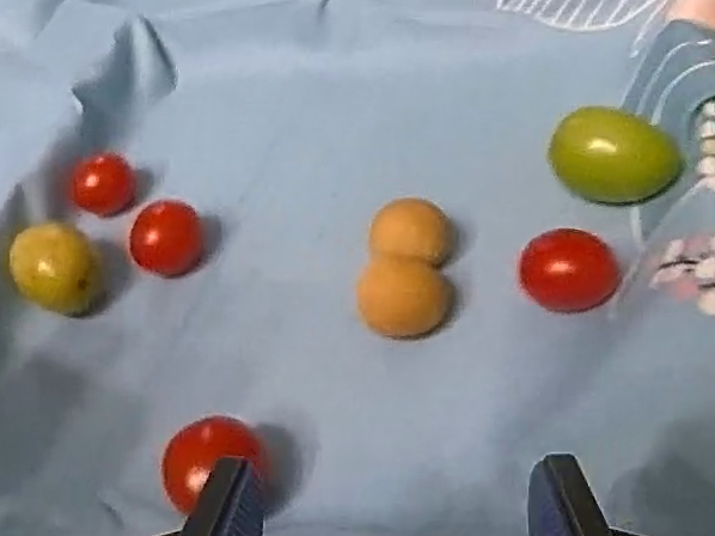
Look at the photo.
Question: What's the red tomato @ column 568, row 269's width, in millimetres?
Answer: 31 millimetres

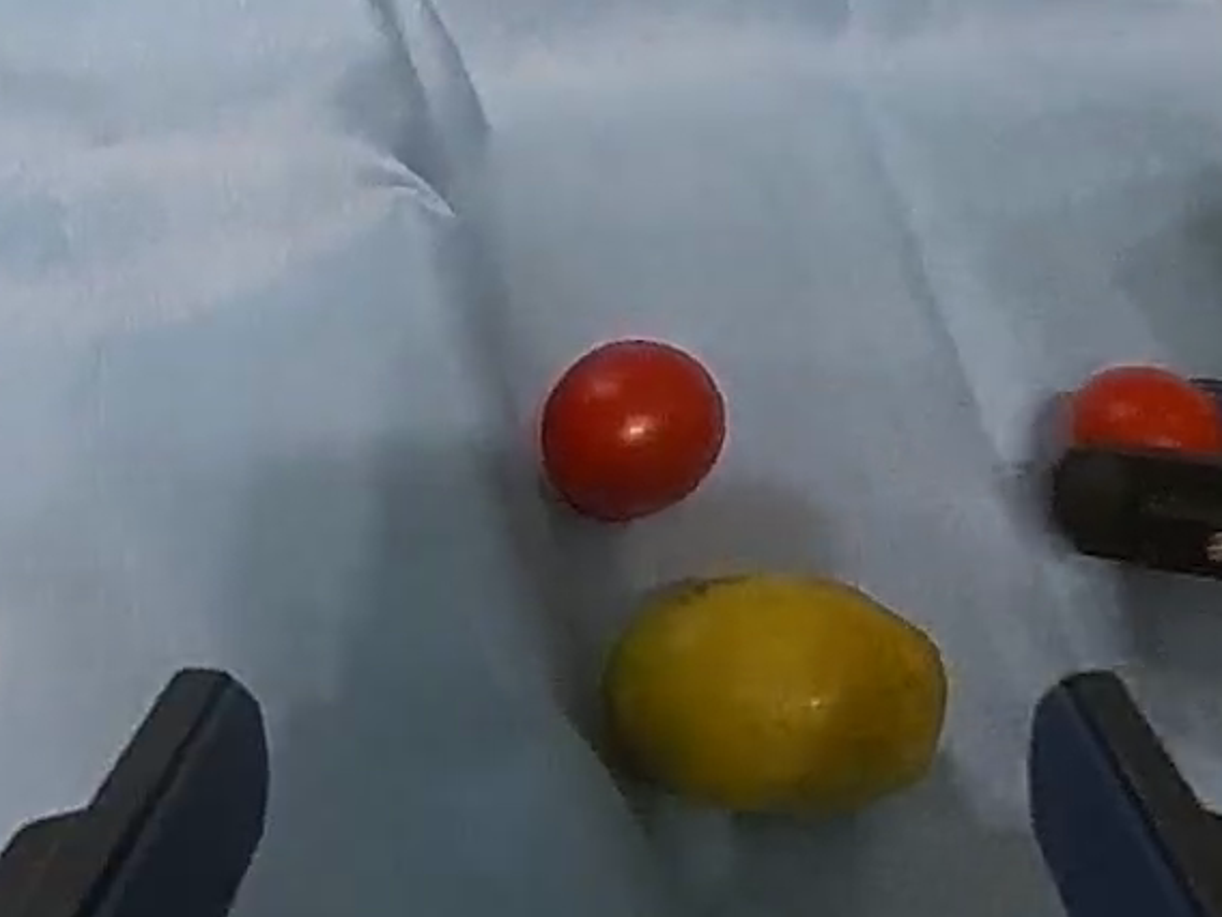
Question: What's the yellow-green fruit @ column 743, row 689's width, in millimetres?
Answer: 31 millimetres

